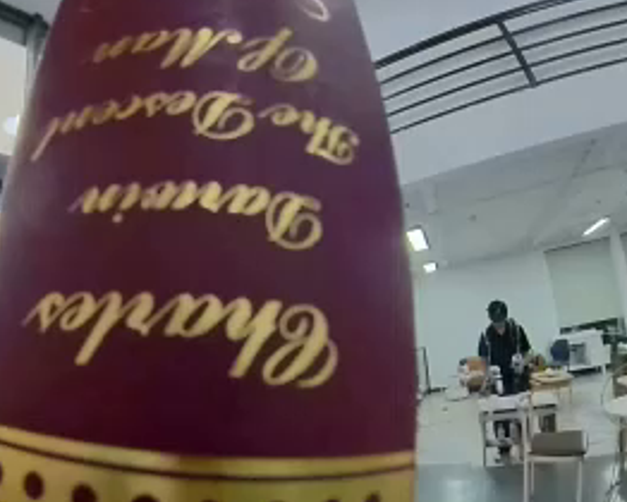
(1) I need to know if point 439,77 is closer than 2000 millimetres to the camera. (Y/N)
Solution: N.
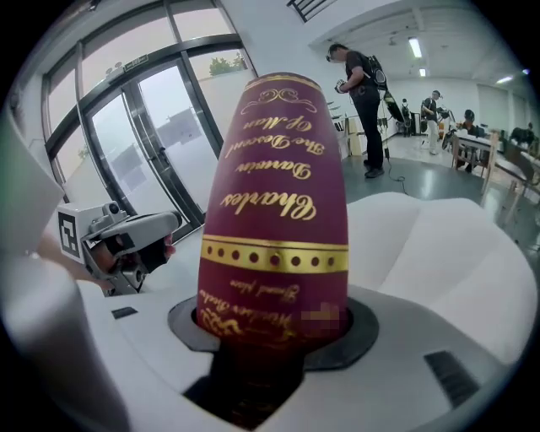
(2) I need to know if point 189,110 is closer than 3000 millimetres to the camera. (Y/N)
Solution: Y.
